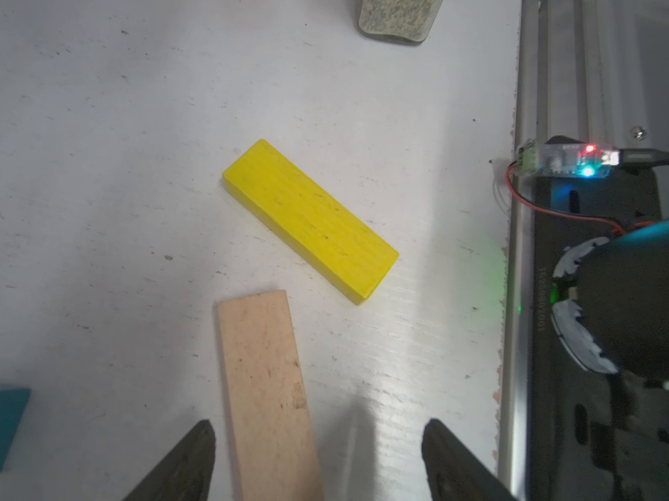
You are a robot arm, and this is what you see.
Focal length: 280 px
1. Compared with the jaws, is the bare wood block at (275, 449) on the left or the right?
left
2. How far is the yellow block at (295, 207) in front of your fingers, counting only the gripper's forward direction, in mm? Digits only.
68
3. Sideways, where's the yellow block at (295, 207) compared to the fingertips, in mm? Digits only. Positive means left.
5
4. For the tool to point directly at the yellow block at (295, 207), does it move up or down in the camera picture?
up
5. Along the gripper's own up/down axis, how far is the bare wood block at (275, 449) from the gripper's pointing line, in mm? Digits only. Use signs: + is up.
-13
